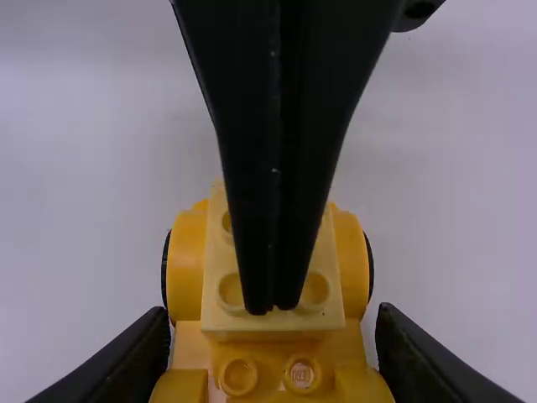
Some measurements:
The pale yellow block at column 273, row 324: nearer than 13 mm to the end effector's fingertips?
no

